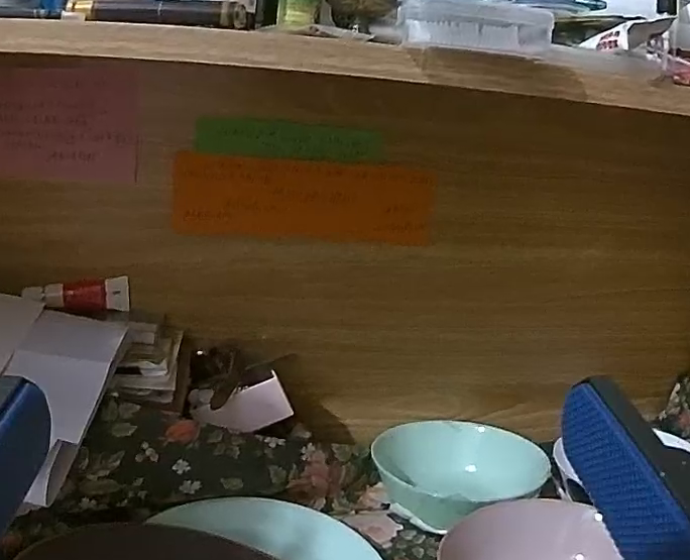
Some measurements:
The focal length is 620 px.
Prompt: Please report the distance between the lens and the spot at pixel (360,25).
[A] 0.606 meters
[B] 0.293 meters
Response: [B] 0.293 meters

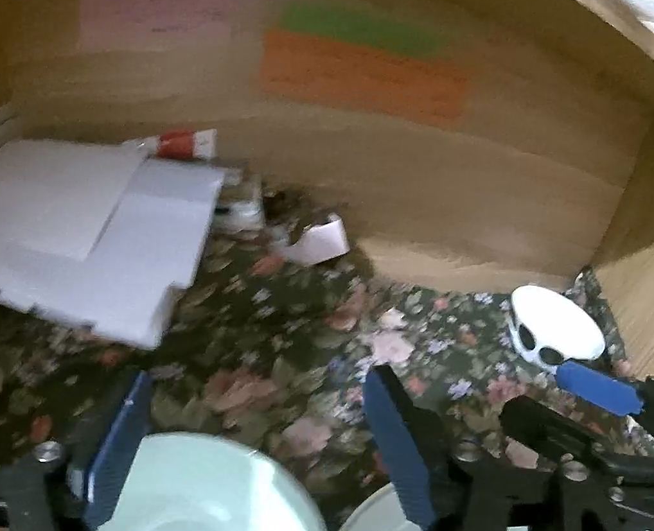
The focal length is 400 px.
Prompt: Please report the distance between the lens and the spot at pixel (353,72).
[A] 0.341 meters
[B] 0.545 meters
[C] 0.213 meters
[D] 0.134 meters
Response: [A] 0.341 meters

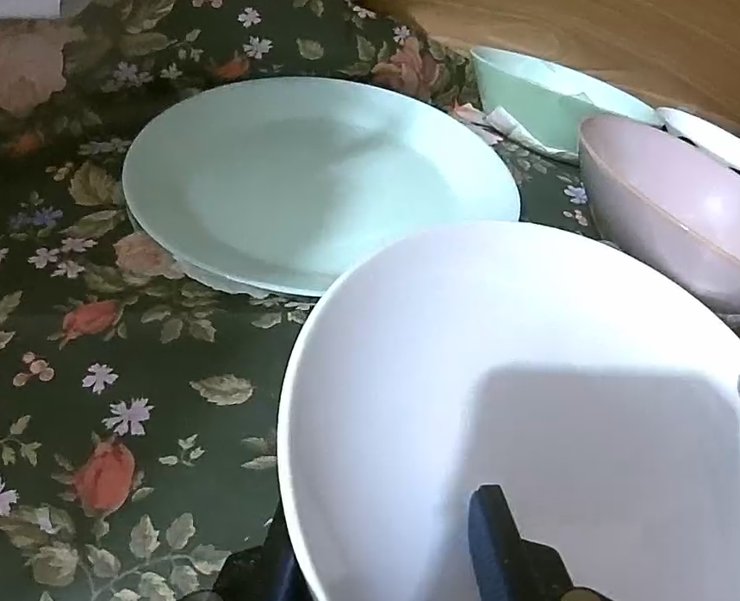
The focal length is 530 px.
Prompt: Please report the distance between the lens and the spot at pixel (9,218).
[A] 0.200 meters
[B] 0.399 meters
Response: [A] 0.200 meters

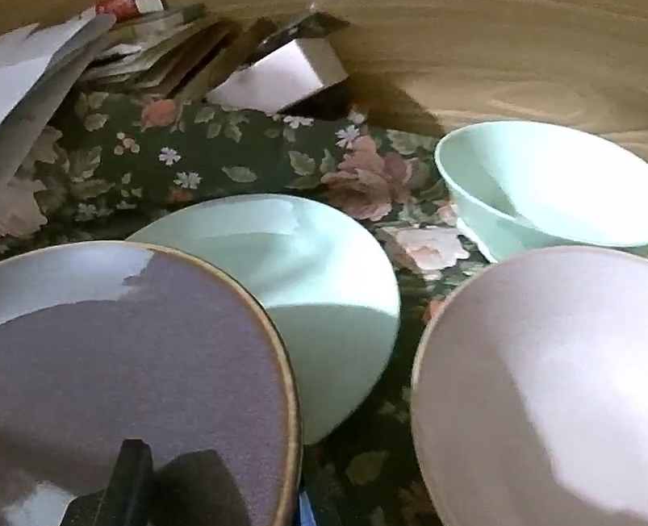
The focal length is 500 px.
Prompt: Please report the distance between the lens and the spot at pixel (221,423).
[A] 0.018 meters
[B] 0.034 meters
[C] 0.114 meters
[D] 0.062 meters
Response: [C] 0.114 meters

